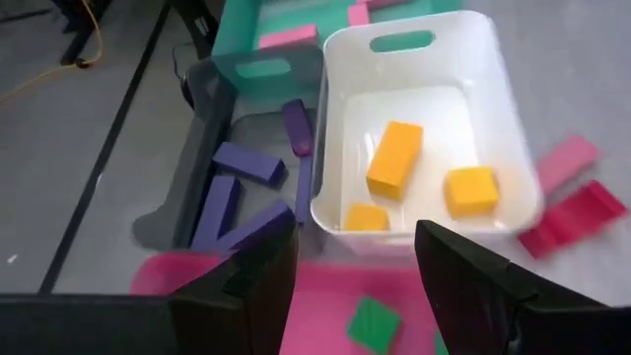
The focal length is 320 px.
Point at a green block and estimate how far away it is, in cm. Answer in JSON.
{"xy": [373, 323], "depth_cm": 21.7}
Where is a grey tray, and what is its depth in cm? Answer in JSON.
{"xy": [213, 108], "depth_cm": 34.9}
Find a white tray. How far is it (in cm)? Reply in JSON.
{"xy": [433, 49], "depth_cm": 29.7}
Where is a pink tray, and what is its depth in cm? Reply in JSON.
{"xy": [325, 295], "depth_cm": 26.2}
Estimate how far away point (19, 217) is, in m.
1.505
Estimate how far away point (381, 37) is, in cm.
29.2
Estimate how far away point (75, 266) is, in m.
1.308
